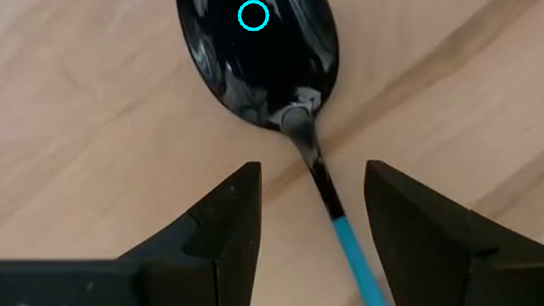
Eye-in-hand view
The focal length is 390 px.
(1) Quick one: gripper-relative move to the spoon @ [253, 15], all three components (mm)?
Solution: left 16, up 45, forward 9
